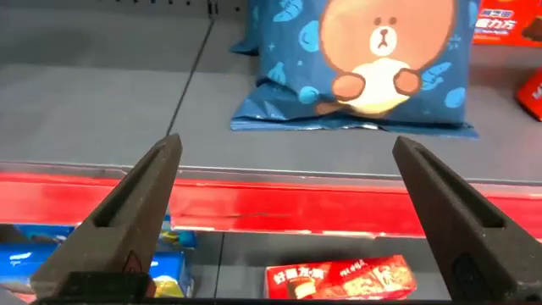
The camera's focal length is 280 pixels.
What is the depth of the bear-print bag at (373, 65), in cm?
20.6
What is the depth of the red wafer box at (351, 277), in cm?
45.7
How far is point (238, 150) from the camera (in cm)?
21.8
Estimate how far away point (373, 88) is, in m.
0.200
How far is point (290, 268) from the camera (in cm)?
45.0
